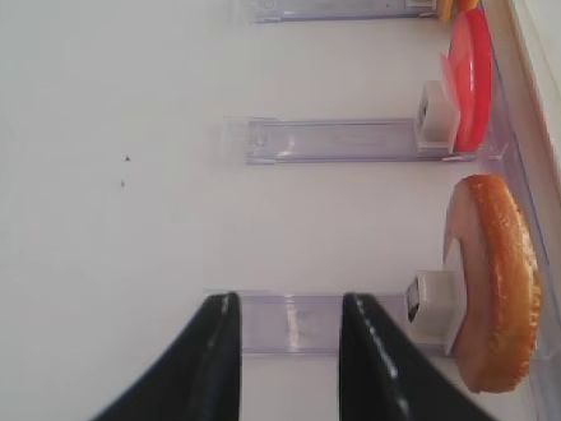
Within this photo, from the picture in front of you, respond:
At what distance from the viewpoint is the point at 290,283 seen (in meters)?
0.346

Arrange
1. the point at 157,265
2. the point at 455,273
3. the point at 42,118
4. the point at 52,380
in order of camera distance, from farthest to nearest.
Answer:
1. the point at 42,118
2. the point at 157,265
3. the point at 52,380
4. the point at 455,273

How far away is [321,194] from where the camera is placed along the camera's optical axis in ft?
1.240

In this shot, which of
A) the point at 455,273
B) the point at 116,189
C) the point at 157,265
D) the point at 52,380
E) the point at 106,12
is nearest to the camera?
the point at 455,273

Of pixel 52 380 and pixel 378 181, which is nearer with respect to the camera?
pixel 52 380

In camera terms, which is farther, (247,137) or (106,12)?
(106,12)

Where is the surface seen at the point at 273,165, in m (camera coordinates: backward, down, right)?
(-0.393, -0.029, -0.004)

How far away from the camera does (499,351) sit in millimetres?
243

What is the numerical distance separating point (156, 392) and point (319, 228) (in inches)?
11.21

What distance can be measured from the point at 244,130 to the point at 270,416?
0.183 metres

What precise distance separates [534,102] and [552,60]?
2.03 inches

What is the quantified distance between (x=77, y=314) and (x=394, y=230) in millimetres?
182

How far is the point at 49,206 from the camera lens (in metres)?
0.384

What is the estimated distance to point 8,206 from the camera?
38.6 cm

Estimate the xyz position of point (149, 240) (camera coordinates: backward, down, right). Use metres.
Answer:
(-0.367, 0.017, -0.076)

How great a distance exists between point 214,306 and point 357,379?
28mm

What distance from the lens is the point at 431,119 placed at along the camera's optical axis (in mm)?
369

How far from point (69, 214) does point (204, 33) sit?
0.174 m

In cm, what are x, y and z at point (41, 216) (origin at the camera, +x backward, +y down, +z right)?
(-38.0, 0.3, -14.4)

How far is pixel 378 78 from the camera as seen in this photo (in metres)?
0.429

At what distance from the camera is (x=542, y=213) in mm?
361

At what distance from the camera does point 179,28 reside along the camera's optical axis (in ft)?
1.539

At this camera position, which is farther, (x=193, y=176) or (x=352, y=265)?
(x=193, y=176)
